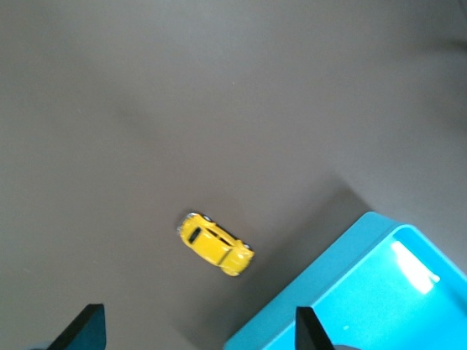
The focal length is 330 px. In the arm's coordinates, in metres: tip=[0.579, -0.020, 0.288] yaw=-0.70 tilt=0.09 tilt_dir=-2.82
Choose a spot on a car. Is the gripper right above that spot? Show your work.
Car: at (217, 243)
Where the gripper would land: (224, 197)
Gap right in the image ≈ -0.010 m
Gap up in the image ≈ -0.058 m
Image right, in the arm's axes = (cos(yaw), sin(yaw)) = (cos(-0.70), sin(-0.70)) = (0.765, -0.644)
Image up, in the arm's axes = (-sin(yaw), cos(yaw)) = (0.644, 0.765)
Move = gap right × image right + gap up × image up = -0.010 × (0.765, -0.644) + (-0.058) × (0.644, 0.765) = (-0.045, -0.038) m
Target = tip + move = (0.579, -0.020) + (-0.045, -0.038) = (0.534, -0.058) m
Distance to move = √((-0.045)² + (-0.038)²) = 0.059 m
Lined up (within 0.02 m)? 0.059 ≥ 0.02, so no
